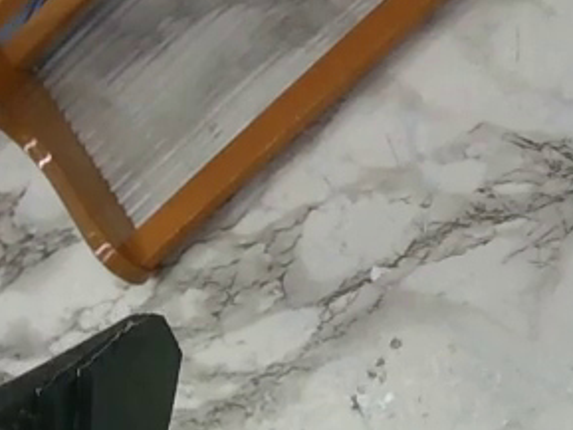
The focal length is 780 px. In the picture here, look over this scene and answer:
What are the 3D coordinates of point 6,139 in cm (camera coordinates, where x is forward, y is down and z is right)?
(53.1, -4.7, -17.5)

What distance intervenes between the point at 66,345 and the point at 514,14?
0.31 metres

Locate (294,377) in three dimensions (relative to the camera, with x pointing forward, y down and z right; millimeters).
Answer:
(398, 83, 5)

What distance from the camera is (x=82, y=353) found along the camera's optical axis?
0.447 ft

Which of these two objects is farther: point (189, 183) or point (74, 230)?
point (74, 230)

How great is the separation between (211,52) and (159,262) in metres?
0.13

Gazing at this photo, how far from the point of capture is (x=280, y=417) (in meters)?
0.40

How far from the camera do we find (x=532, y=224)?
36.1 centimetres

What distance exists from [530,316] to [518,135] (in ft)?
0.29

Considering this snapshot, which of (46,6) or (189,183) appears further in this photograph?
(46,6)

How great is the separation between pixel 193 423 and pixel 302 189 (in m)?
0.14

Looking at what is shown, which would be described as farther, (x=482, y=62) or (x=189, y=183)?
(x=189, y=183)

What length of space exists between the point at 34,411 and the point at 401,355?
28.4cm

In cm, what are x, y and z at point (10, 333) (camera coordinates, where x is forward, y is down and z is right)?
(48.9, 7.2, -16.1)

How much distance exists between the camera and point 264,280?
0.42 metres

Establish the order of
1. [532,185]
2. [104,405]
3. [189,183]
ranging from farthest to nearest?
[189,183] > [532,185] > [104,405]

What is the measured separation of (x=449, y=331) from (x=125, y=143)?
0.743ft

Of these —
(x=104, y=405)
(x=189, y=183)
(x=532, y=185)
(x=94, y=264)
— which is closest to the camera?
(x=104, y=405)

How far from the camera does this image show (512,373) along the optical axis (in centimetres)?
34.8

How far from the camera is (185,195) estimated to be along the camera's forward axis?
42.6cm

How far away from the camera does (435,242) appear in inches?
15.01

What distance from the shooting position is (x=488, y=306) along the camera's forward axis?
1.184 ft

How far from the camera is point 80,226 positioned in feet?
1.41
